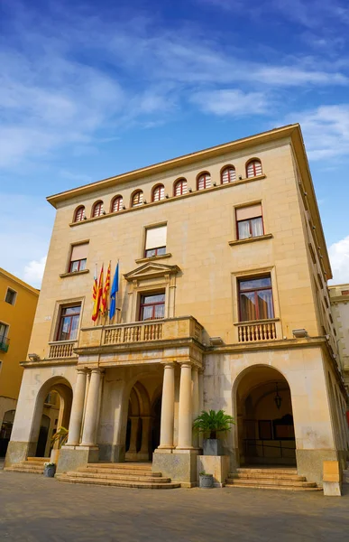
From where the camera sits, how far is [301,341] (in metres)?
14.7

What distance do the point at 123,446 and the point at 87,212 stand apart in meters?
14.3

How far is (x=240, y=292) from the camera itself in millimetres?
17609

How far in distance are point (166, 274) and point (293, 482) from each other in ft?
34.6

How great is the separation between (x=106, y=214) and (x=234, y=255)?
9.04m

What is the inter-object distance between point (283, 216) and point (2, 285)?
23.2m

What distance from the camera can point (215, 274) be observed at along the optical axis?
18.2 m

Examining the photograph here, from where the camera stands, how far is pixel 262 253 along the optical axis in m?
17.6

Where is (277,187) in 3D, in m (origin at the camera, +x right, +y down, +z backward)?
(5.21, -4.23, -18.97)

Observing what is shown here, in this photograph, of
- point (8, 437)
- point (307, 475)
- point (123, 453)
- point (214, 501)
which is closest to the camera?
point (214, 501)

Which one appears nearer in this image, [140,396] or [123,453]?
[123,453]

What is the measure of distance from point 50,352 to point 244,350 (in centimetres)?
1063

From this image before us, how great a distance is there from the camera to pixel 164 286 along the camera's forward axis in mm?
18969

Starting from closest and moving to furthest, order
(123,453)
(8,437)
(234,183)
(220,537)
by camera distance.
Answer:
(220,537) → (123,453) → (234,183) → (8,437)

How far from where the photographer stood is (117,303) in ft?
65.0

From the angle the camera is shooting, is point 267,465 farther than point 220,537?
Yes

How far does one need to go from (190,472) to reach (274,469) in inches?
137

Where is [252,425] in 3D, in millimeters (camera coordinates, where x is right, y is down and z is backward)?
(4215, 8405, -20328)

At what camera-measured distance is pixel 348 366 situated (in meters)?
28.8

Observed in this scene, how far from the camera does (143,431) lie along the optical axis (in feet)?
68.0

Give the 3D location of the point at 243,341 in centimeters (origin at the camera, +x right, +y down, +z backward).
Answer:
(295, 301, -1591)

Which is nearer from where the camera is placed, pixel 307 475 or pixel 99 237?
pixel 307 475

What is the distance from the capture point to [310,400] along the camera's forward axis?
13.9m
